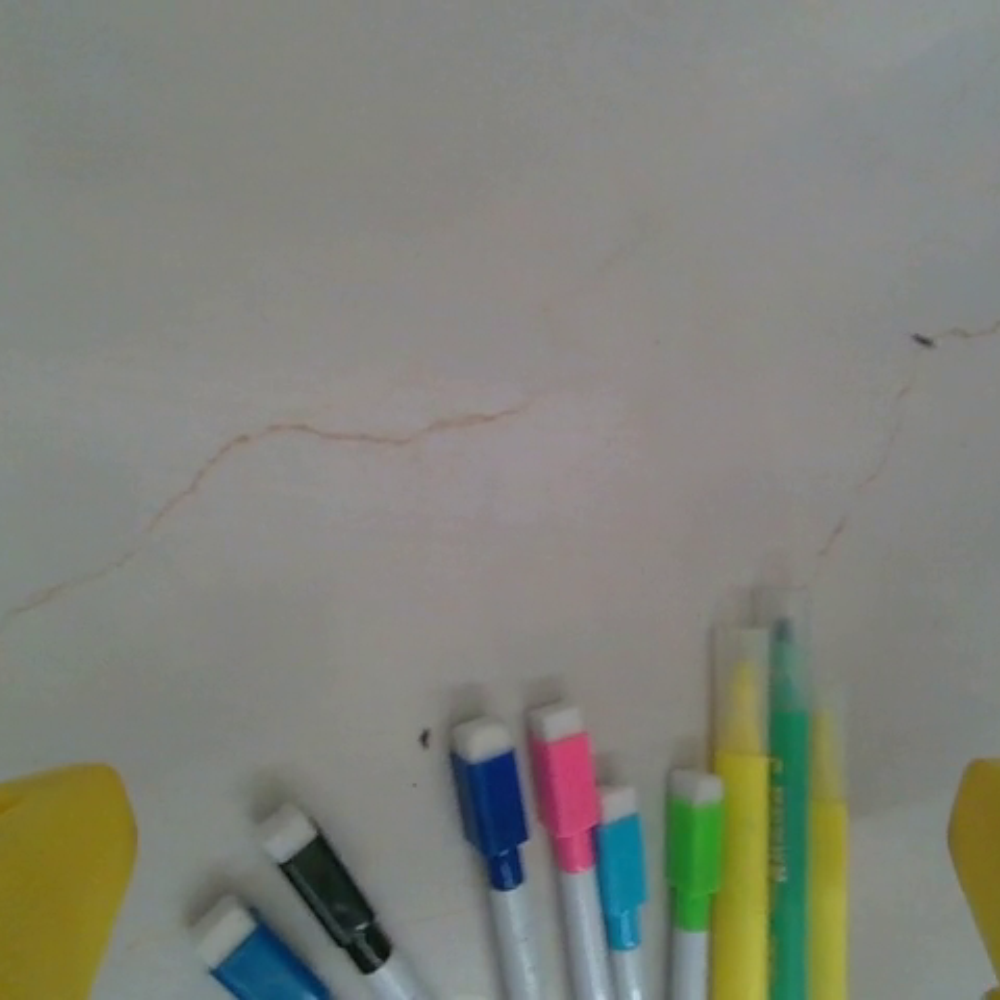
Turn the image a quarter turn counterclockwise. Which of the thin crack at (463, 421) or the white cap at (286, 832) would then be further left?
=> The thin crack.
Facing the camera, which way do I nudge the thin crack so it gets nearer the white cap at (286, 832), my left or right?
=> Right.
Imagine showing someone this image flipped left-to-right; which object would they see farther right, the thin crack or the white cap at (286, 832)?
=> The white cap.
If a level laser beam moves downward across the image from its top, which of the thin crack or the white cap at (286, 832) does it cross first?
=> The thin crack.
